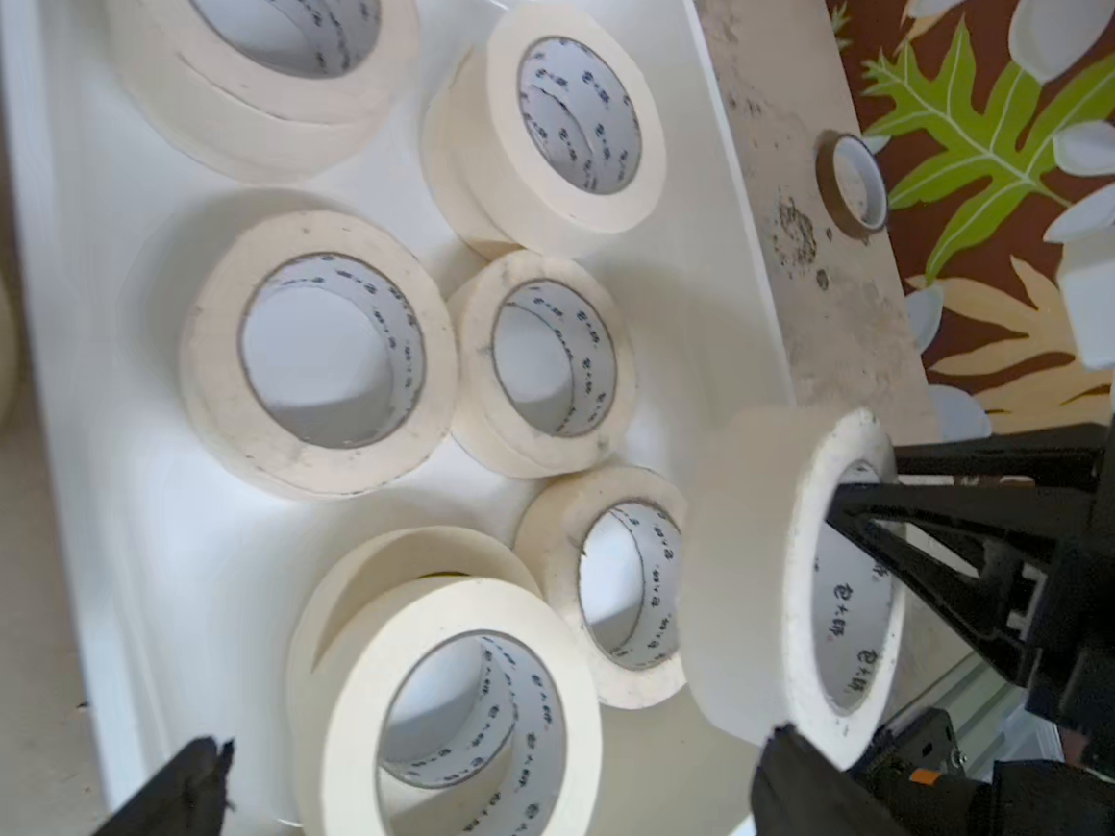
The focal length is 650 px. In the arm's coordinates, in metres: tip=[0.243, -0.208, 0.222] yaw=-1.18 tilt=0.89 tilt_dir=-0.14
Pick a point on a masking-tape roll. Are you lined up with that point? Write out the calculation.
Masking-tape roll: at (541, 285)
Going straight down, the gripper lands at: (242, 662)
Error right in the picture ≈ 0.127 m
Error up in the picture ≈ 0.173 m
Picture right, in the arm's axes = (cos(yaw), sin(yaw)) = (cos(-1.18), sin(-1.18)) = (0.381, -0.925)
Picture up, in the arm's axes = (-sin(yaw), cos(yaw)) = (0.925, 0.381)
Move = error right × picture right + error up × picture up = 0.127 × (0.381, -0.925) + 0.173 × (0.925, 0.381) = (0.208, -0.052) m
Goal = tip + move = (0.243, -0.208) + (0.208, -0.052) = (0.451, -0.260) m
Length of the move = √(0.208² + (-0.052)²) = 0.214 m
Lined up (within 0.02 m)? 0.214 ≥ 0.02, so no
